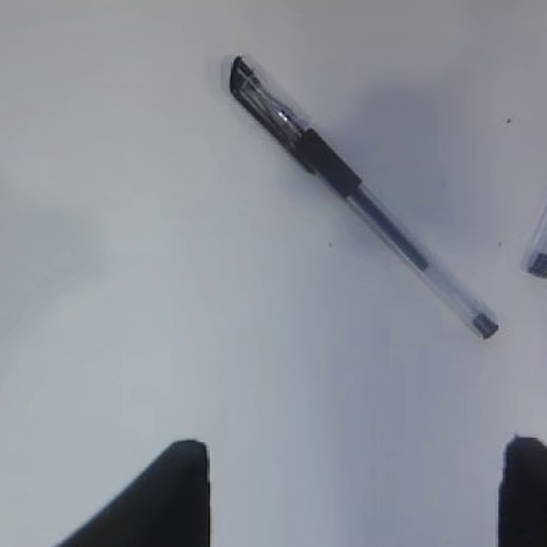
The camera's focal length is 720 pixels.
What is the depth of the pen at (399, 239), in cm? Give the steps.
Real span: about 15.1 cm
Endpoints: (231, 71), (493, 333)
Apparent span = sqrt((493 - 231)^2 + (333 - 71)^2) = 371 px
Distance from the camera = focal length * real span / apparent span = 720 * 15.1 / 371 = 29.3 cm
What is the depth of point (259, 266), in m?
0.295
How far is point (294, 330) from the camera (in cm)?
29.7
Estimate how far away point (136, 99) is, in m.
0.287
